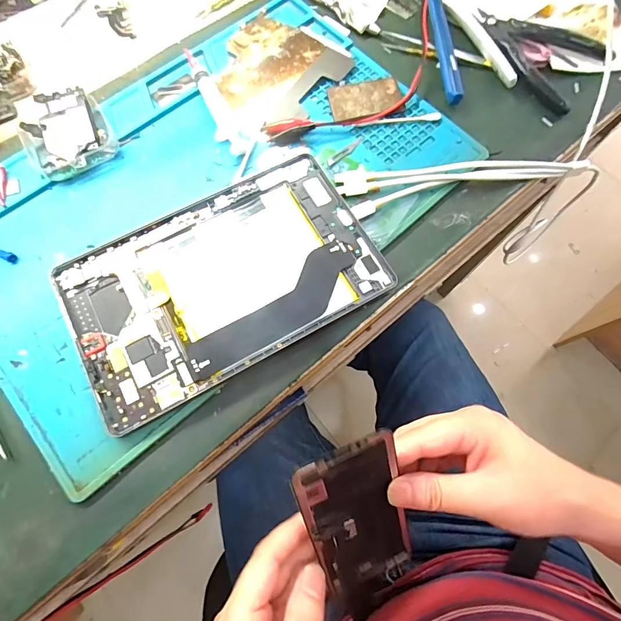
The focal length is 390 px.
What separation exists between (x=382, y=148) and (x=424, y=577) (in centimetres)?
38.5

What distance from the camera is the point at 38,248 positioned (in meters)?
0.281

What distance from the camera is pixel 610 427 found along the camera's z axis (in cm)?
99.8

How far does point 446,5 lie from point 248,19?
0.179 m

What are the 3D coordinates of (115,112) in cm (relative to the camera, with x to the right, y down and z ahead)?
(-15.9, -16.1, 31.5)

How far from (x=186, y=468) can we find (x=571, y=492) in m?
0.229

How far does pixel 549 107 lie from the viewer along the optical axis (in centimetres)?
32.5

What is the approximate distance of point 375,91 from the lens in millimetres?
326

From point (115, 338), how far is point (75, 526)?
0.367 feet

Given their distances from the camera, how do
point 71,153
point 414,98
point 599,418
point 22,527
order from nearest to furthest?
point 22,527, point 71,153, point 414,98, point 599,418

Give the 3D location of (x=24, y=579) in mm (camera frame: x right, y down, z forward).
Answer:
(-160, 150, 216)

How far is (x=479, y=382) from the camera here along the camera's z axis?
0.540 meters

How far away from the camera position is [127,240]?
0.277 metres

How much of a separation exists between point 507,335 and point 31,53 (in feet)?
3.648

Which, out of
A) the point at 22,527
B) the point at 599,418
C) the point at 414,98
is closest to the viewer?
the point at 22,527

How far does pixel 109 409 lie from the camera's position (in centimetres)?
24.0

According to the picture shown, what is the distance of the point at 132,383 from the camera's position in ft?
0.808

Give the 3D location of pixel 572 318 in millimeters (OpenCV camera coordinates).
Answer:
(731, 23, 1079)

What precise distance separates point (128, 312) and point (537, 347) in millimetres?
1095

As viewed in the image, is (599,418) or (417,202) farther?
(599,418)

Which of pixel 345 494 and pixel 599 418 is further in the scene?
pixel 599 418

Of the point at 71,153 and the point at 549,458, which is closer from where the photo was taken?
the point at 549,458

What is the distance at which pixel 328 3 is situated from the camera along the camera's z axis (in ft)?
1.168
